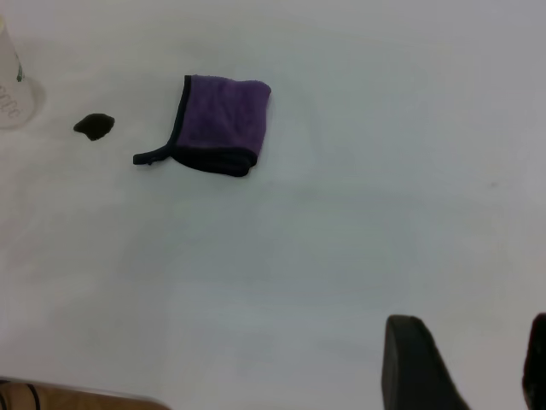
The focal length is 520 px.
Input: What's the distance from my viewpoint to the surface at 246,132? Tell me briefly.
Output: 577 mm, roughly.
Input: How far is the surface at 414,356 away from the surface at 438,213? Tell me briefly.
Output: Looks like 457 mm.
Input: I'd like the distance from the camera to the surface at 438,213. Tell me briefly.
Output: Roughly 535 mm.
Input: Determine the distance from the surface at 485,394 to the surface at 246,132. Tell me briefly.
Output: Just about 346 mm.
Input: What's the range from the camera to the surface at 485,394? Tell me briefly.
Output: Roughly 445 mm from the viewpoint.
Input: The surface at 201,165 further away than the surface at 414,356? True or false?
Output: true
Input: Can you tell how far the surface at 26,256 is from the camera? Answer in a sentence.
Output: That's 517 mm.
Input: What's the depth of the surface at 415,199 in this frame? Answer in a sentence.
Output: The surface at 415,199 sits about 544 mm away.
